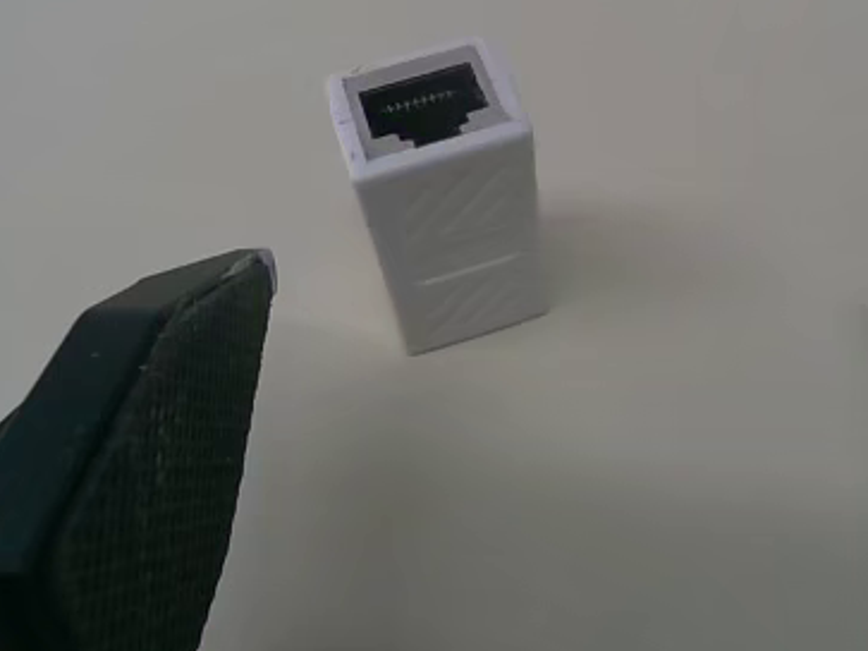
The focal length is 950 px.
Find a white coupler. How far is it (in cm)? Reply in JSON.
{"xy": [438, 190], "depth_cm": 10.1}
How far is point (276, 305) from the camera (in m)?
0.124
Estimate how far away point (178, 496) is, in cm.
7.3
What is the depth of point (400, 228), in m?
0.103
